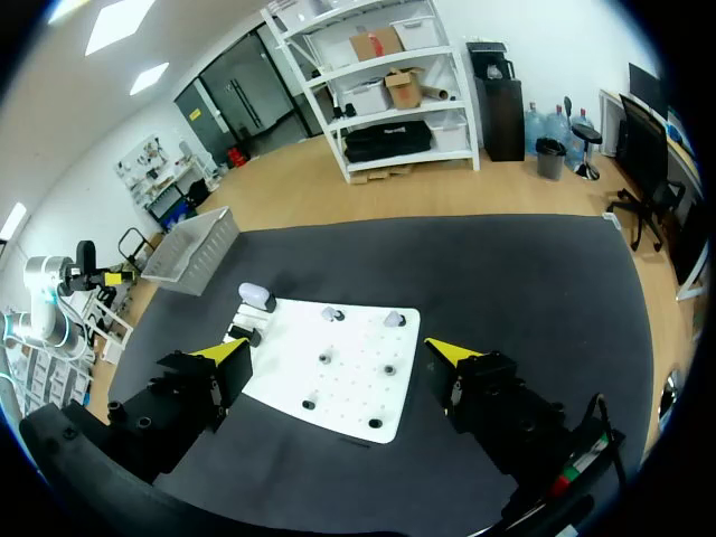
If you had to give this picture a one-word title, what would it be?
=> Robotics
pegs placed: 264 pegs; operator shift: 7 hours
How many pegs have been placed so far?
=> 264 pegs
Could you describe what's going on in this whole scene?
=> Two black grippers with yellow tips reach over a dark table that holds a white board with small pegs and a pale plastic basket. Behind it is a bright room with a wooden-looking floor, white shelves of boxes, an office chair at a desk and another robot arm off to the left.
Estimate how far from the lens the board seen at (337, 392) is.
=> Estimated at 23.7 cm.
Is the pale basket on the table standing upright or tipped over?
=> Standing upright
